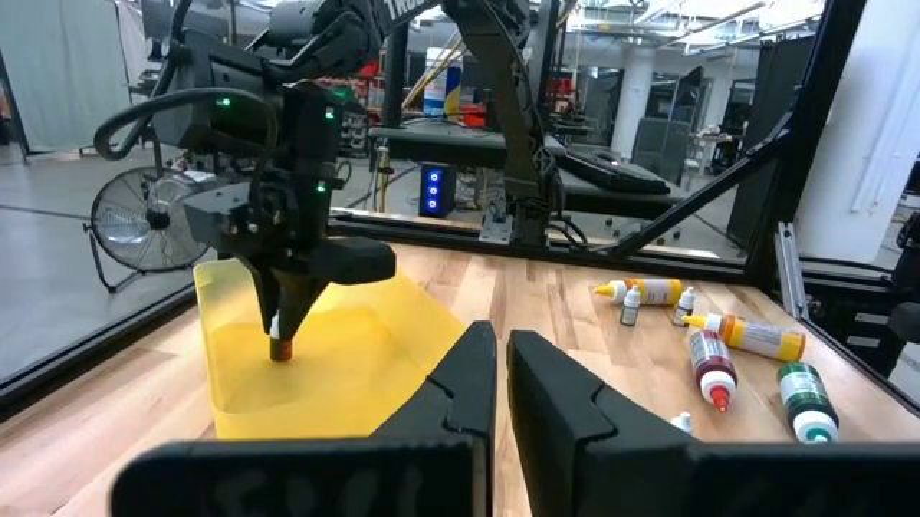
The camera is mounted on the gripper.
Query: Would it be wrong to say the white cap at pixel (x=812, y=422) is in the right half of the picture?
Result: No
Query: If I push the white cap at pixel (x=812, y=422) from its right side, will it move toward the centre or away from the centre of the photo?
Result: Toward the centre
